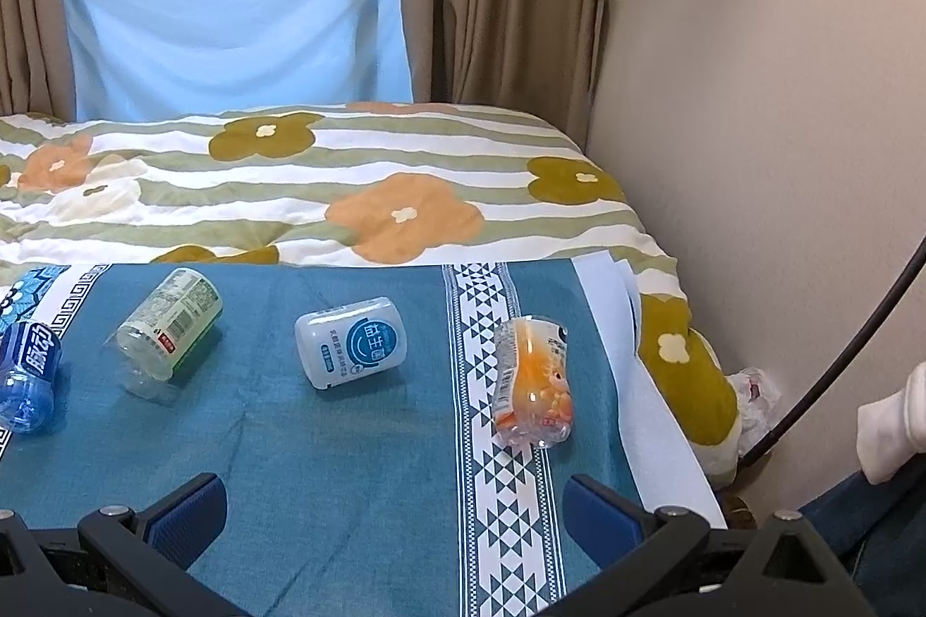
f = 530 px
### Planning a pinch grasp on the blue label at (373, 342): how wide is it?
0.039 meters

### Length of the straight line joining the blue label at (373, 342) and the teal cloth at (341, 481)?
0.107 meters

